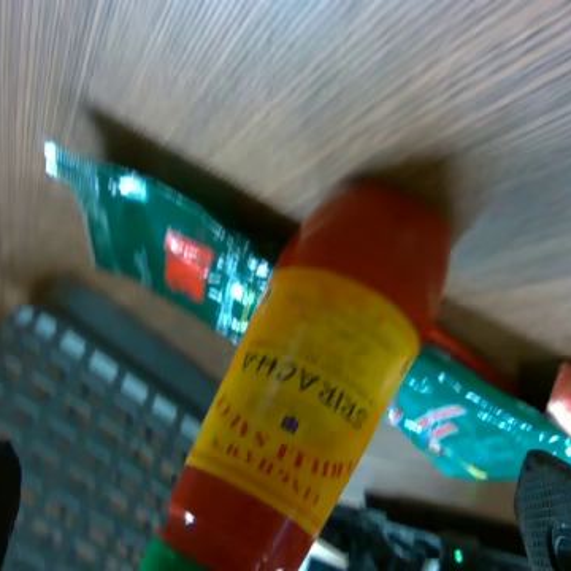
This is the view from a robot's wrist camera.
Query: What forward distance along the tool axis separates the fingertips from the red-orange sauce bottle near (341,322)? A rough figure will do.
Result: ~0.07 metres
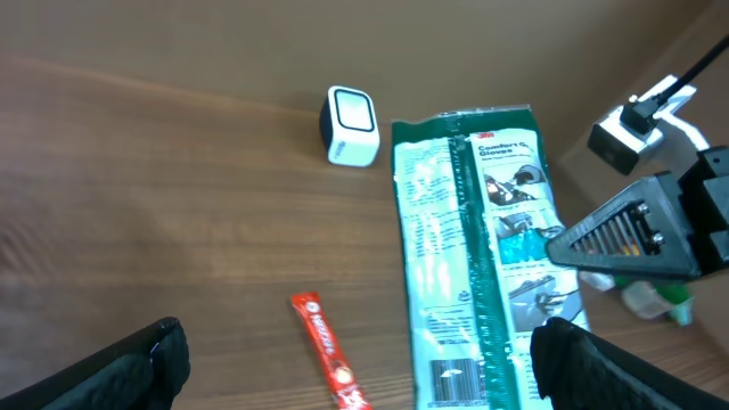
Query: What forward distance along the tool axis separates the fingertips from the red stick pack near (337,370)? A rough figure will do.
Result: ~0.20 metres
